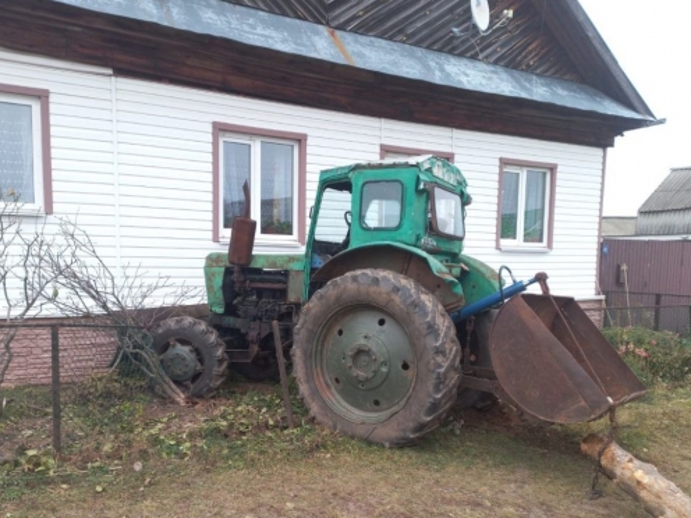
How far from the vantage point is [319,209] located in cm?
506

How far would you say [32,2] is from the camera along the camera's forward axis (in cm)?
544

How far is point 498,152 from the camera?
9.12 m

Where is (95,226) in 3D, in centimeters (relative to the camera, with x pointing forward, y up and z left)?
(615, 41, 312)

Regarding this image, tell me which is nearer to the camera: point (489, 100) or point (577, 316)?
point (577, 316)

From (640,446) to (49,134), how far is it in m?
6.95

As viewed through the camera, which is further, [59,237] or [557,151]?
[557,151]

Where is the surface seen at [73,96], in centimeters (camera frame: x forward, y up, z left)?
(595, 196, 329)

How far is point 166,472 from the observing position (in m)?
3.53

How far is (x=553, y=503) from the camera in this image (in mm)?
3391

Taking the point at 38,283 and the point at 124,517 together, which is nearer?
the point at 124,517

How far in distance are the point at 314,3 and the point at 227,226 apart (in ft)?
12.1

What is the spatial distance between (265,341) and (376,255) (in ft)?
5.96

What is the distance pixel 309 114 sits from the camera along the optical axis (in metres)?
7.53

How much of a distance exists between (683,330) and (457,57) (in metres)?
7.00

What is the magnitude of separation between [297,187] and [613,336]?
5.42 metres

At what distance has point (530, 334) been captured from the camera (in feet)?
11.8

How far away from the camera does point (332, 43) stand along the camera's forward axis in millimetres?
7463

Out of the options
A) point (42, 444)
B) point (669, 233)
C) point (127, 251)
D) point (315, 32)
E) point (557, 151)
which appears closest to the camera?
point (42, 444)

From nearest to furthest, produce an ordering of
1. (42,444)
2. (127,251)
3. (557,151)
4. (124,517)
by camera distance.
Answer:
1. (124,517)
2. (42,444)
3. (127,251)
4. (557,151)

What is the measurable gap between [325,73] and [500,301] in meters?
4.66

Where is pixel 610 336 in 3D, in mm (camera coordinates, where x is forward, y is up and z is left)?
(7992, -1206, -4129)

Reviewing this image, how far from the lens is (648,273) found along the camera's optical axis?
1123cm
